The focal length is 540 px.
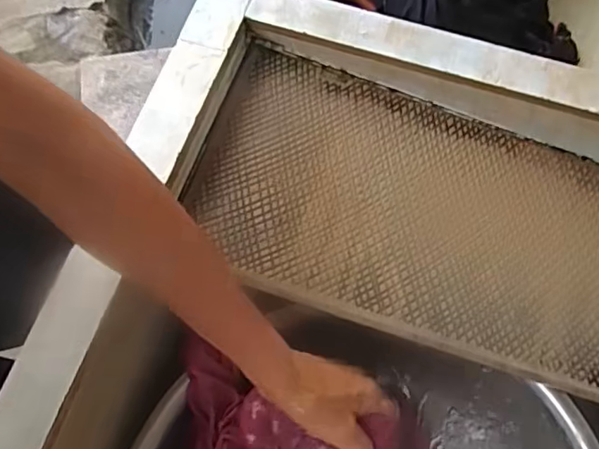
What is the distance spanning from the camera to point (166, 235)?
37.6 cm

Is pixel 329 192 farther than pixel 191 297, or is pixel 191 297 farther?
pixel 329 192

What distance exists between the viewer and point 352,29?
45.8cm

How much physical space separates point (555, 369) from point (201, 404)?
0.295 meters

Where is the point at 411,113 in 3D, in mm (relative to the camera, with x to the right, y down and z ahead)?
(102, -100, 481)

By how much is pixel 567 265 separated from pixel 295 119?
268 millimetres

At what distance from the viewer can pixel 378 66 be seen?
0.467 meters

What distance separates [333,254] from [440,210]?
0.100 metres

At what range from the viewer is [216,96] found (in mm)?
475

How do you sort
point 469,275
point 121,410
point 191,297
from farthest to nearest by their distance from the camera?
1. point 121,410
2. point 469,275
3. point 191,297

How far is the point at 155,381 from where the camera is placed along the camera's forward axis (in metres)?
0.491

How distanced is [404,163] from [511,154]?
10.0cm

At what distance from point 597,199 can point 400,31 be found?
0.229m

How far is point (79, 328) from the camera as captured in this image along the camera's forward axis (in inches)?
17.47

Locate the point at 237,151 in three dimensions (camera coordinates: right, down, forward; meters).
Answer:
(-0.048, -0.061, 0.473)

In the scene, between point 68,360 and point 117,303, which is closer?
point 68,360

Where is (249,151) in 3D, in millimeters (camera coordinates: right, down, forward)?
(-39, -61, 474)

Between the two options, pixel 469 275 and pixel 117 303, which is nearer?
pixel 469 275

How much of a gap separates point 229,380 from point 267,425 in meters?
0.049

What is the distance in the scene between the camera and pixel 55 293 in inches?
17.31

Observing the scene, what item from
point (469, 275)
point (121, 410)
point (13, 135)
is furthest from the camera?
point (121, 410)

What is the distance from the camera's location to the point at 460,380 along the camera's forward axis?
454 millimetres

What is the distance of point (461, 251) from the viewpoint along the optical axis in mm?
444
